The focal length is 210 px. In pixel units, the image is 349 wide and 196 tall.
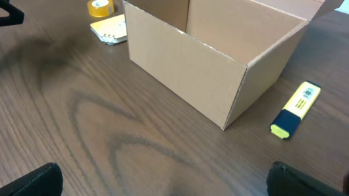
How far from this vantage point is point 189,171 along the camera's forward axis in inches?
9.00

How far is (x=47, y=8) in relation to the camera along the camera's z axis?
46.7 cm

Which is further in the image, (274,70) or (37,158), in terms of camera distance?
(274,70)

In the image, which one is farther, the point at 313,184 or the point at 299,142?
the point at 299,142

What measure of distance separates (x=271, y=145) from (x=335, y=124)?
9.9cm

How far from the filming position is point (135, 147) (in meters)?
0.244

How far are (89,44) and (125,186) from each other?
0.894ft

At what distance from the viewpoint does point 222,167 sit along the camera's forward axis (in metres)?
0.235

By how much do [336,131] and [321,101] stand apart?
0.051 meters

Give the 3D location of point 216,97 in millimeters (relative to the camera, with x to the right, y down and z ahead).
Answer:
(47, 0, 243)

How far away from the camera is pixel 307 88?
30.6cm

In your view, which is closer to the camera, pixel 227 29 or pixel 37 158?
pixel 37 158

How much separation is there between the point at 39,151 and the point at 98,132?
0.069 m

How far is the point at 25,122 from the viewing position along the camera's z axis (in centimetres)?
26.0

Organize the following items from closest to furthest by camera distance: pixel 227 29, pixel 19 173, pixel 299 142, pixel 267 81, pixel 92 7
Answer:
1. pixel 19 173
2. pixel 299 142
3. pixel 267 81
4. pixel 227 29
5. pixel 92 7

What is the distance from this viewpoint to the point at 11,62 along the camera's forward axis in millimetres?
336

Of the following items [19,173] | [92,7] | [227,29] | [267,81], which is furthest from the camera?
[92,7]

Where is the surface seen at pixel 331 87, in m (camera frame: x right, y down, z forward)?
(0.236, -0.015, 0.333)

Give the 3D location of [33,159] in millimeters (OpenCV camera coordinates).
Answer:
(-157, 69, 227)

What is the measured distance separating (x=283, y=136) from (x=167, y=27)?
0.187m

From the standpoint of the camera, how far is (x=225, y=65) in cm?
20.9

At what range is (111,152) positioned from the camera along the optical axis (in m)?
0.238

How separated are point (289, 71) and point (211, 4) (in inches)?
6.51
